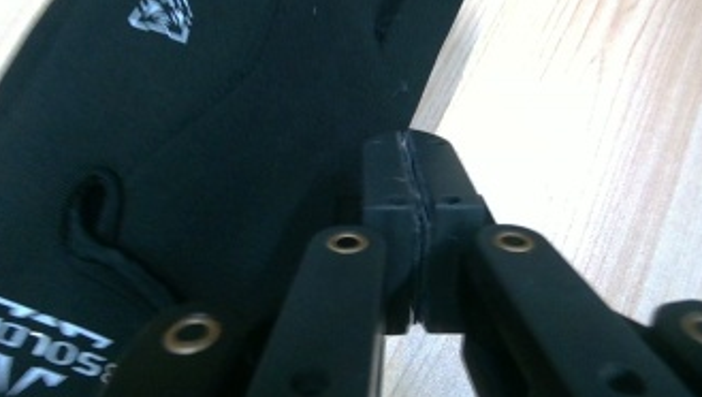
- Estimate how far the point at (519, 357) lies from the point at (254, 361) in the physical scene. I need it in inches. Just the number.
= 1.4
- In this image, is the point at (564, 45) over 7.9 inches away from the camera? Reply YES or NO.
= NO.
- Checking: how far is the point at (564, 45) from the point at (340, 69) in inches? Just the number.
= 3.1
- The point at (82, 26) closer than 3 inches to the lens? Reply YES or NO.
= NO.
